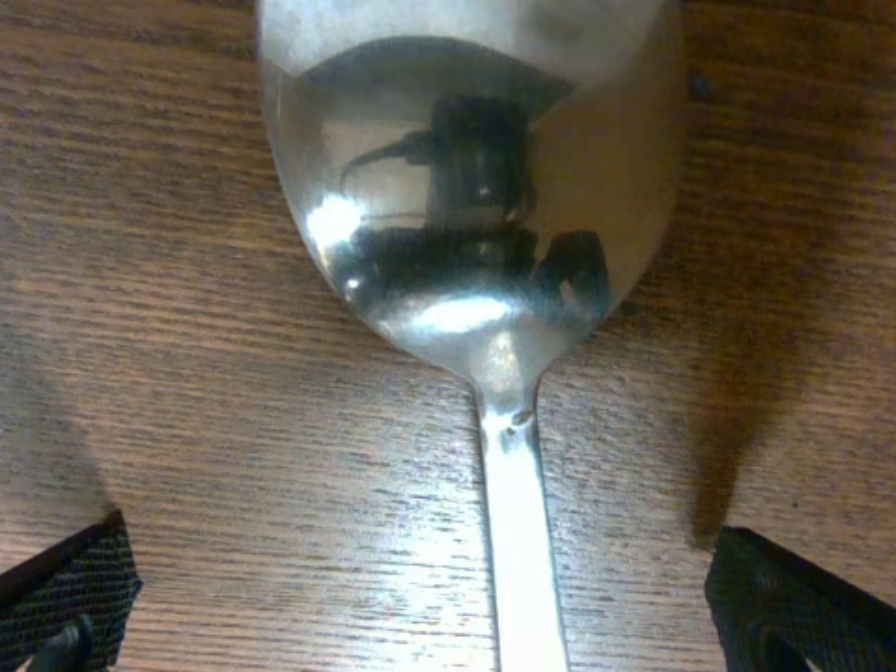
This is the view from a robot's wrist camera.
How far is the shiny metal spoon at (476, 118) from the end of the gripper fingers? Distance is 2.6 in.
